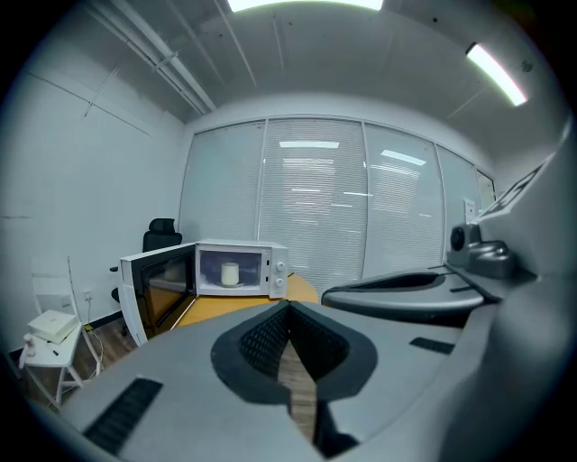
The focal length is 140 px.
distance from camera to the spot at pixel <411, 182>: 1180 mm
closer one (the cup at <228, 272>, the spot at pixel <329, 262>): the cup at <228, 272>
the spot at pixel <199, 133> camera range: 1561 mm
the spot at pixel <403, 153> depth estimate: 1188 mm
